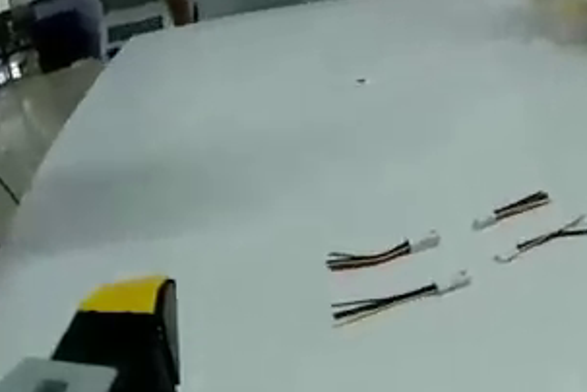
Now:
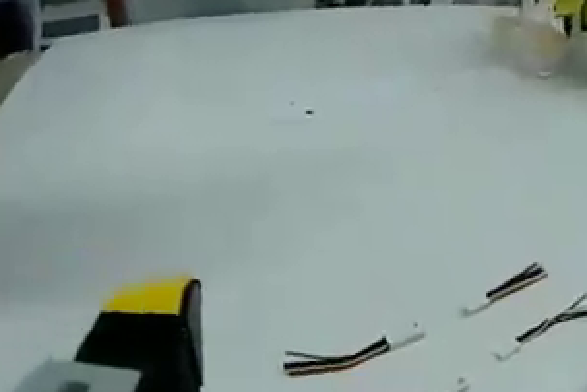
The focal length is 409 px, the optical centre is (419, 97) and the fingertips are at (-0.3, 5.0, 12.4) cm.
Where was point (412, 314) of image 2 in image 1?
[432, 225]
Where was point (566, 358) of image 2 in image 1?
[562, 264]
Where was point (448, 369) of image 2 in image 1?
[456, 267]
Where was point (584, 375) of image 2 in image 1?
[578, 279]
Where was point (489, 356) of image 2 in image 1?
[492, 258]
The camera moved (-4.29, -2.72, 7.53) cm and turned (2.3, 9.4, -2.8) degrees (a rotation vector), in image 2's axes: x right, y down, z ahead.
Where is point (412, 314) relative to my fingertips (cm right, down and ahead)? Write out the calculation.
In image 1: (432, 225)
Lens distortion: too large to triangulate
Depth ~ 25.2 cm
Right of the camera ~ -0.5 cm
Down from the camera ~ 14.8 cm
Offset = (right, down, depth) - fingertips = (-0.5, 14.8, 25.2) - (-0.3, 5.0, 12.4) = (-0.2, 9.8, 12.8) cm
Between the fingers? no
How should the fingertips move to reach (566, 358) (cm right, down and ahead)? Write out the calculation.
In image 1: (562, 264)
Lens distortion: too large to triangulate
Depth ~ 21.9 cm
Right of the camera ~ 9.8 cm
Down from the camera ~ 17.3 cm
Offset = (right, down, depth) - fingertips = (9.8, 17.3, 21.9) - (-0.3, 5.0, 12.4) = (10.1, 12.3, 9.5) cm
Between the fingers? no
